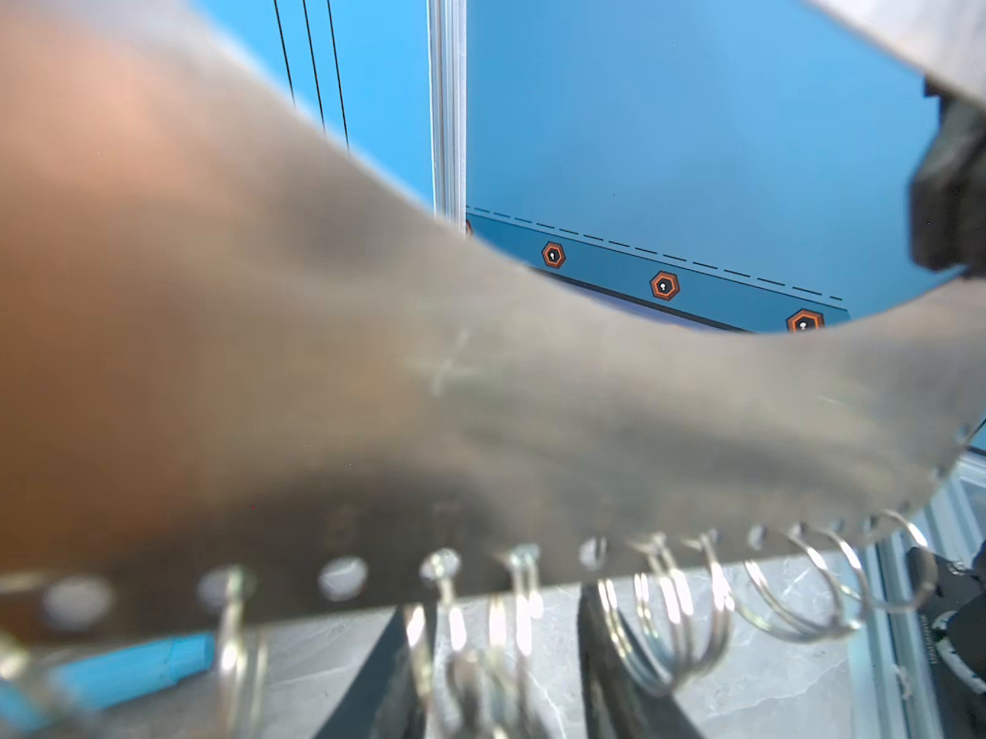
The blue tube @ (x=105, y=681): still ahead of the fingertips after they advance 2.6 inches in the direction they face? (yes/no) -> yes
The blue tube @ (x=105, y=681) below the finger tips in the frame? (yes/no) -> yes
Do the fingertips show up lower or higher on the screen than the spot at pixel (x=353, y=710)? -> higher
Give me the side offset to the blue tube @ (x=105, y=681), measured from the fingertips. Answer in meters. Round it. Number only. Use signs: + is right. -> -0.28
